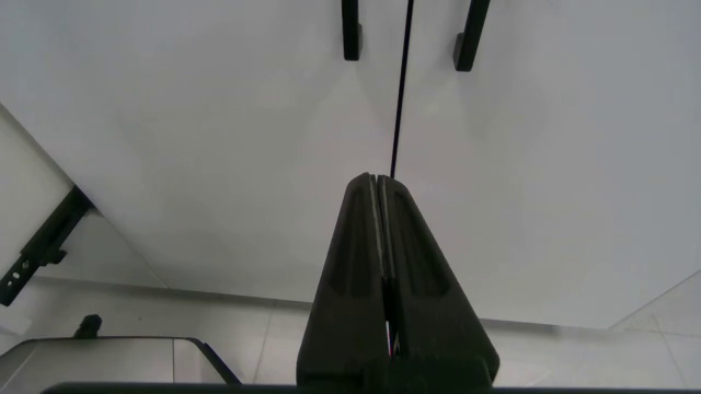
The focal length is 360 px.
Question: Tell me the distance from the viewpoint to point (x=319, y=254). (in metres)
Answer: 0.531 metres.

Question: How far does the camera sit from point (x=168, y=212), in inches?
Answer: 18.6 inches.

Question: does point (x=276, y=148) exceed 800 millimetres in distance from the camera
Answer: No.

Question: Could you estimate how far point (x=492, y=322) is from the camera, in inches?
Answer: 28.4 inches.

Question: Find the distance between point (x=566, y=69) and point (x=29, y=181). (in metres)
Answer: 0.592 metres.

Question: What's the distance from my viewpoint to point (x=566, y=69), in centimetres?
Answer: 27.1 centimetres.

